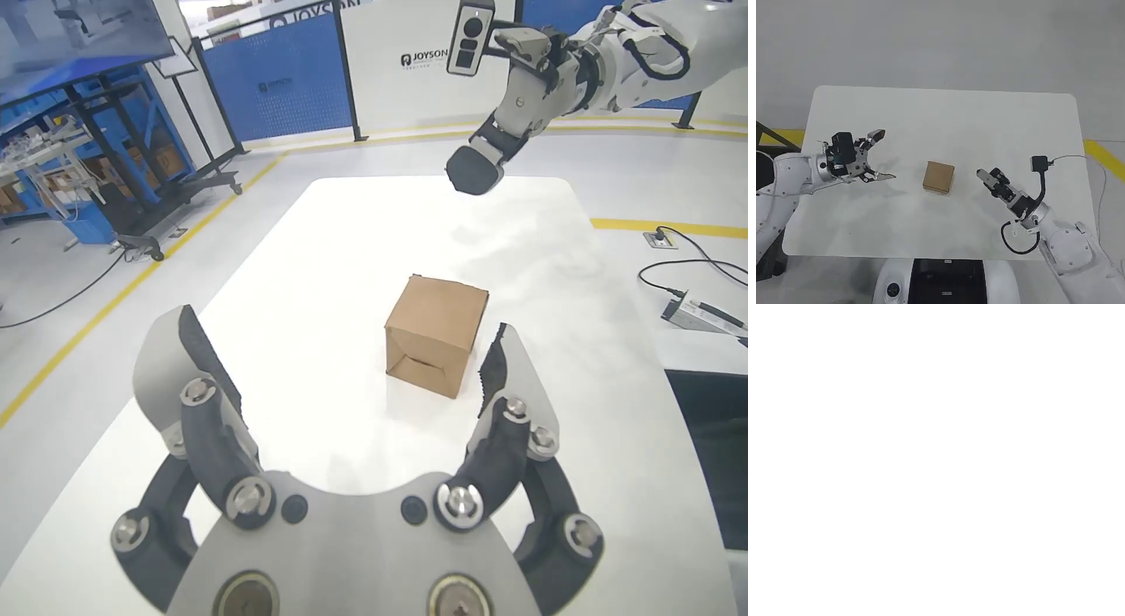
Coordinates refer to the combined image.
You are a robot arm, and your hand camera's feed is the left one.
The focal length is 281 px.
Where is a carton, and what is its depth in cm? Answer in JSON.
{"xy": [434, 342], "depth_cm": 24.5}
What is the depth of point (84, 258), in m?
2.141
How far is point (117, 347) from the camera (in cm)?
132.4
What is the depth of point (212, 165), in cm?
296.9
